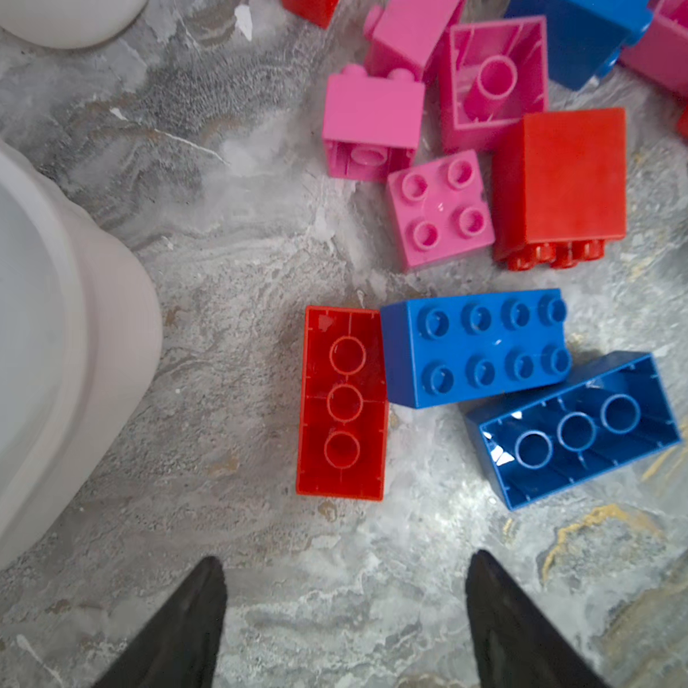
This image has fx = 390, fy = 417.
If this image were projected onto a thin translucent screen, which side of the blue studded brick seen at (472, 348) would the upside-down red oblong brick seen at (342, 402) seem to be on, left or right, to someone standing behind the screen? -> Right.
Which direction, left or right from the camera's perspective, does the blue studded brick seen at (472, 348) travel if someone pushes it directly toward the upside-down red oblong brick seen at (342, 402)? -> Left.
